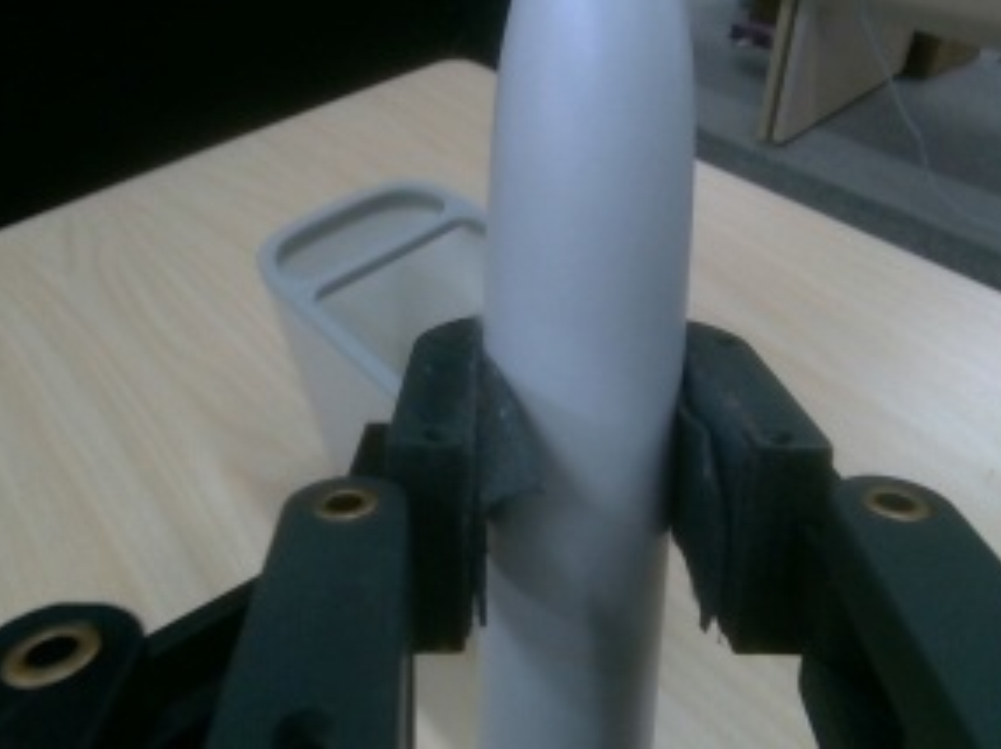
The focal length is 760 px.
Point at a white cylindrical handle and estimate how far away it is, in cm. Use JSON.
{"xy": [593, 110], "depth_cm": 8.1}
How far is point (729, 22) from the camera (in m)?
2.306
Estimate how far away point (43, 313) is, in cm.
42.7
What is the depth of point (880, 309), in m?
0.398
